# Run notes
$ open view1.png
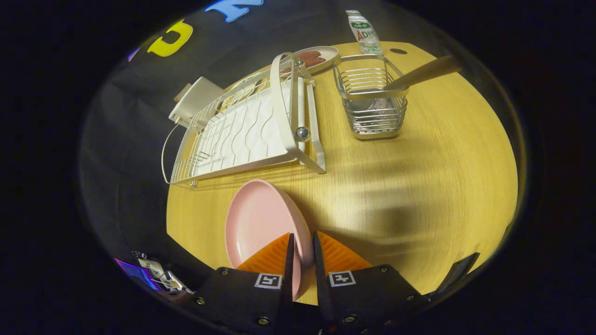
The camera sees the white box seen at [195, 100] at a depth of 37 cm.
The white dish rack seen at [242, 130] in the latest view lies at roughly 32 cm from the camera.
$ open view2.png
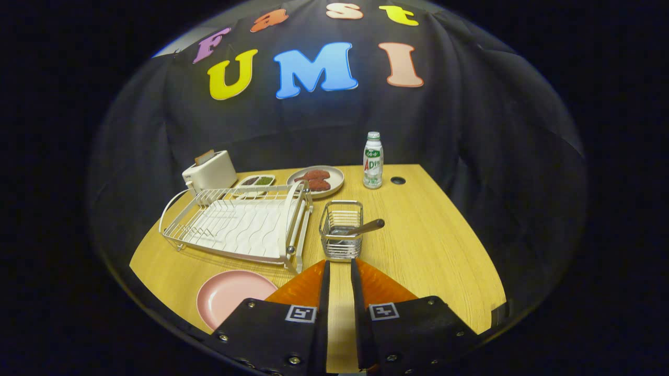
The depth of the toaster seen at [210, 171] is 49 cm.
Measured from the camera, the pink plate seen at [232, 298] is 21 cm away.
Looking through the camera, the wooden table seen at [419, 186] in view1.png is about 14 cm away.
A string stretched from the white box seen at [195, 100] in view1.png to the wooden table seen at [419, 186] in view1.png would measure 63 cm.
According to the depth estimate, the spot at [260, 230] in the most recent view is 39 cm from the camera.
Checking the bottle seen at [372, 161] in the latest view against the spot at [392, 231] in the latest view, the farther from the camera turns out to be the bottle seen at [372, 161] in the latest view.
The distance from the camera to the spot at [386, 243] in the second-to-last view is 13 cm.
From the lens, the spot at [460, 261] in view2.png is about 26 cm away.
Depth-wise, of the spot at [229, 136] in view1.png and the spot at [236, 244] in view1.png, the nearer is the spot at [236, 244] in view1.png.
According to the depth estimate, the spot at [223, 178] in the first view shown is 31 cm from the camera.
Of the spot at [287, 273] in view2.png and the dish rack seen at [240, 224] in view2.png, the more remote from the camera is the dish rack seen at [240, 224] in view2.png.
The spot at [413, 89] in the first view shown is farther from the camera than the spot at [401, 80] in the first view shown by 10 cm.
